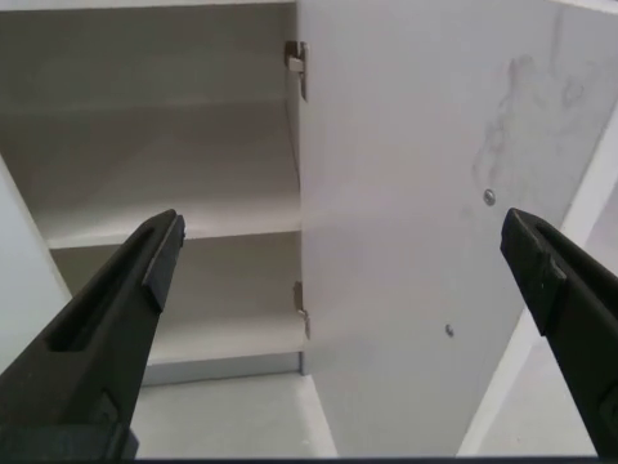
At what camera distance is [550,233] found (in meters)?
0.104

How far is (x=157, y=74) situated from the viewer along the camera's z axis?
88.7cm

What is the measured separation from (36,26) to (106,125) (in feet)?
0.717

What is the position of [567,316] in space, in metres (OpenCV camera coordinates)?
(0.057, 0.019, 0.092)

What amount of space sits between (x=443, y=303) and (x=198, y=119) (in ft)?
2.435

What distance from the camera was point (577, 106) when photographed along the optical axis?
0.143 metres

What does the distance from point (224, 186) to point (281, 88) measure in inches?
13.32

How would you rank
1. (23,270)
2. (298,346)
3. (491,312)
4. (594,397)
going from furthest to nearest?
(298,346) > (23,270) > (491,312) > (594,397)

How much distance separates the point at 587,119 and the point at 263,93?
0.860m

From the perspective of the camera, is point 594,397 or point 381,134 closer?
point 594,397

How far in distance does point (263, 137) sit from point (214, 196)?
20.1 cm

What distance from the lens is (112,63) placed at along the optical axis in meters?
0.866

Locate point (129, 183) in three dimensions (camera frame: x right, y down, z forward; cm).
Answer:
(-30.3, -8.1, 71.0)

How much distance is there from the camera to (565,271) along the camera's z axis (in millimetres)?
93

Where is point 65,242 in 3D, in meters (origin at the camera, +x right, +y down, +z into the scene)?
(-0.350, 0.016, 0.604)

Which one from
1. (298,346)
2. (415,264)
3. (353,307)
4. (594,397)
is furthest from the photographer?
(298,346)

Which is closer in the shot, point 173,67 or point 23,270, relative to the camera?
point 23,270

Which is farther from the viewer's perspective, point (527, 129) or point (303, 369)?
point (303, 369)

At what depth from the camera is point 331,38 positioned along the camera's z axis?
1.194ft

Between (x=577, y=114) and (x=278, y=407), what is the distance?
2.626ft

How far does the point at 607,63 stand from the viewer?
13.0 cm

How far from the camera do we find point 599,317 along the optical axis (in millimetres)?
81

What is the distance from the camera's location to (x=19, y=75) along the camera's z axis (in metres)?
0.861
